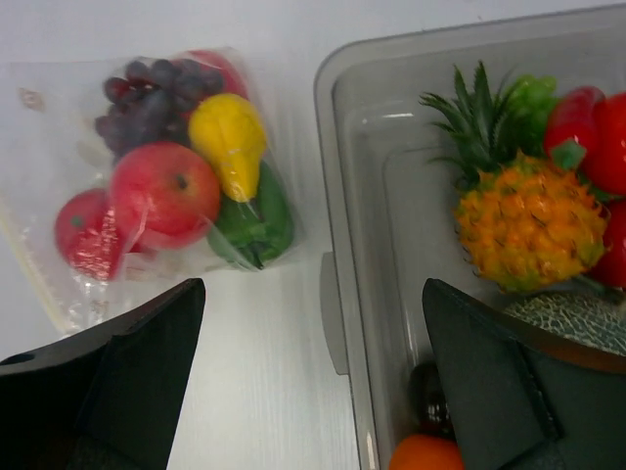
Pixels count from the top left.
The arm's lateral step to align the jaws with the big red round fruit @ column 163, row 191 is 100 millimeters left.
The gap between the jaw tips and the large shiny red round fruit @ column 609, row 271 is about 291 millimeters.
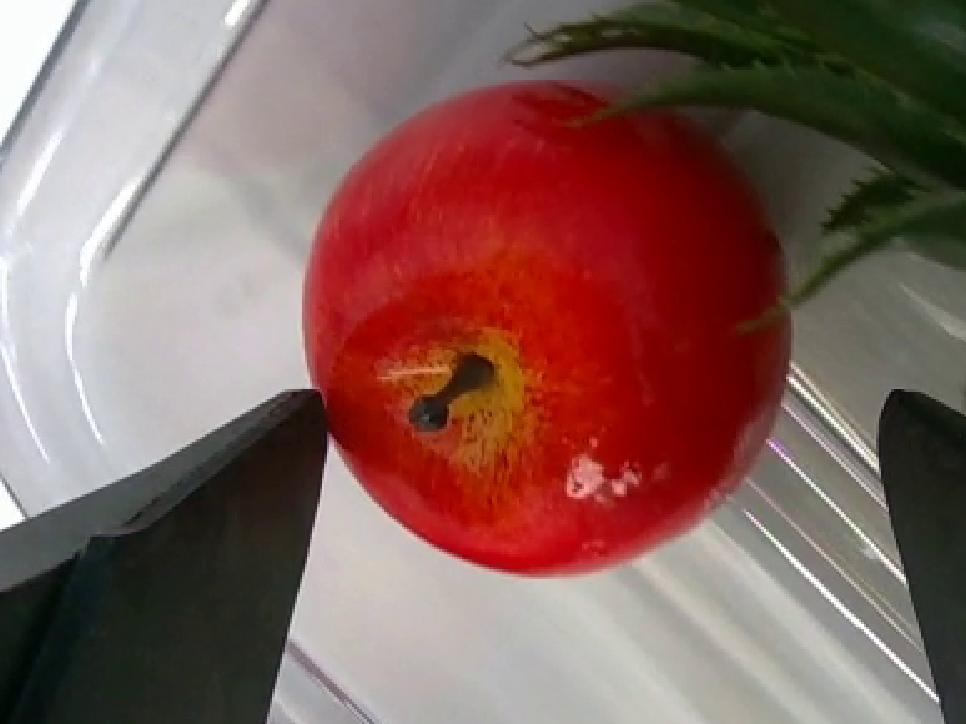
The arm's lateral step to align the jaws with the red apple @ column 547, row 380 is 7 millimeters left.
